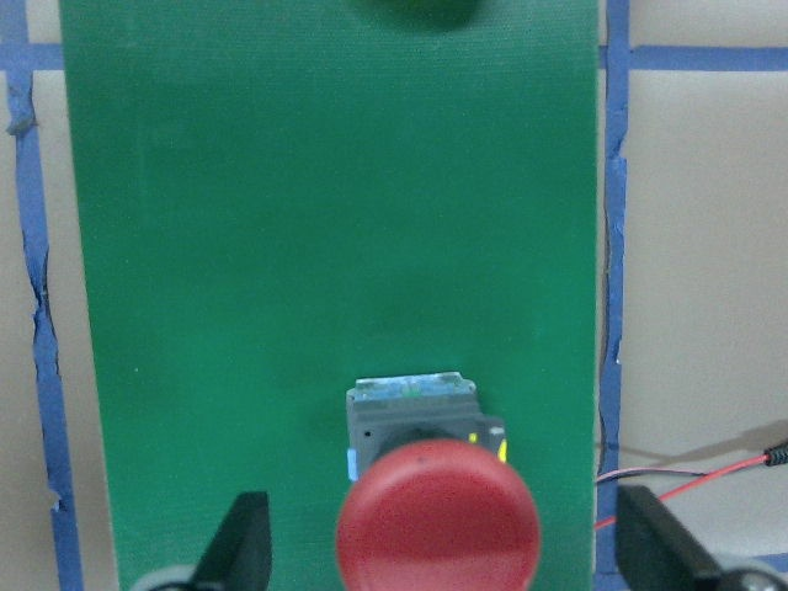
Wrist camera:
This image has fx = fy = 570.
**How far does the red cap at column 438, row 516 sit from the gripper fingertips?
A) 9.7cm
B) 2.9cm
C) 1.5cm
D) 5.2cm**
C)

